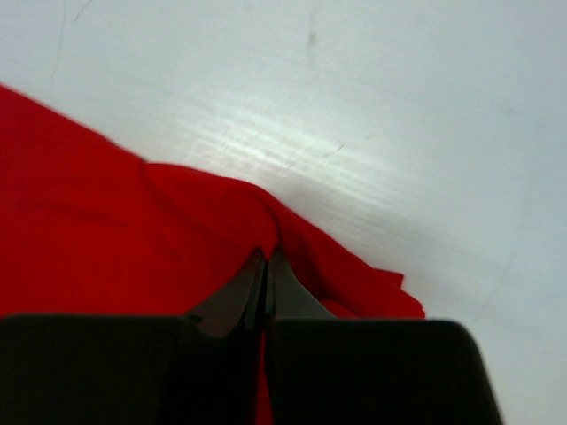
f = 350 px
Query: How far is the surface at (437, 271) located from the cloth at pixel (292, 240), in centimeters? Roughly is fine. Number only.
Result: 7
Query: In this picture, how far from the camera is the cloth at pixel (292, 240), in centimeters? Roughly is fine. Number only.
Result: 16
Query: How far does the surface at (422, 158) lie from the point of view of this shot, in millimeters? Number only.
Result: 168
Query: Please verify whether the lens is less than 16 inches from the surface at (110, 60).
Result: Yep
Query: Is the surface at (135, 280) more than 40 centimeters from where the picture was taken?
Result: Nope
